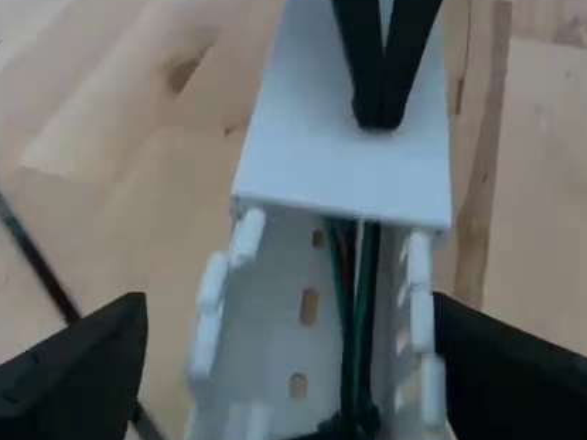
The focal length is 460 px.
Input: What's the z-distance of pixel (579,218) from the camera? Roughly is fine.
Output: 17 cm from the camera.
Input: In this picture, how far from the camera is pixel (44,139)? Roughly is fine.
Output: 17 cm or so.
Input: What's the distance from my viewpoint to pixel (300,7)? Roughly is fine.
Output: Roughly 16 cm from the viewpoint.
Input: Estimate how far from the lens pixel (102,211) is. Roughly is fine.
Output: 16 cm from the camera.
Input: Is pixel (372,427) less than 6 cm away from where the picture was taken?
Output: no
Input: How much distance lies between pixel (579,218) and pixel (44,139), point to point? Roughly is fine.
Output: Roughly 20 cm in a straight line.
